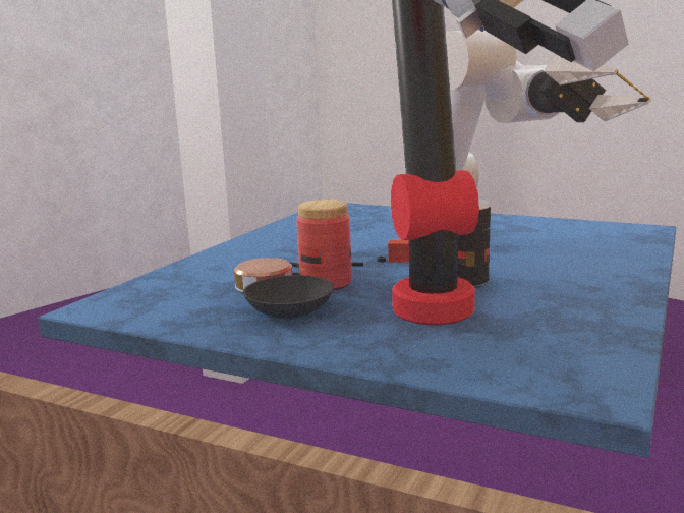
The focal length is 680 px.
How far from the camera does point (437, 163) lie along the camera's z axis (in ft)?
2.715

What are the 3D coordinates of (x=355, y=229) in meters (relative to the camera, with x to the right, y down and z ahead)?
(0.027, -0.053, 1.349)

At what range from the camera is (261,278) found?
97.4 cm

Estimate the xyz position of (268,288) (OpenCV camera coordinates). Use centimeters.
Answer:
(-10.3, 4.5, 95.6)

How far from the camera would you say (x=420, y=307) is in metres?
0.848

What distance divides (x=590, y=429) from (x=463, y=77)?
0.596 metres

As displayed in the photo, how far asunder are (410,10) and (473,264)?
0.358 metres

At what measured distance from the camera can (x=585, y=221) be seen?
1.347 m

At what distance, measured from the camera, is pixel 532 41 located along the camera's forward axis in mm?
531

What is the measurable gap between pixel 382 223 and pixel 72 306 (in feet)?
2.086

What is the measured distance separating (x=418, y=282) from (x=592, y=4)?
44.6cm

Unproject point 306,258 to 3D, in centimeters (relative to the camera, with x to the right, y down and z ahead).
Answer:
(-5.0, 0.2, 98.3)

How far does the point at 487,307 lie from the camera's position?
90.4 cm

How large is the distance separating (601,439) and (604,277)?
1.442 ft

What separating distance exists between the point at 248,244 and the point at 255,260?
0.230m

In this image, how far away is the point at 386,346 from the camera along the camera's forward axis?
79.6 centimetres

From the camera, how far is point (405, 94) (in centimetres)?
83.7

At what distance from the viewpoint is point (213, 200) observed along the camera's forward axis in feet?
7.458
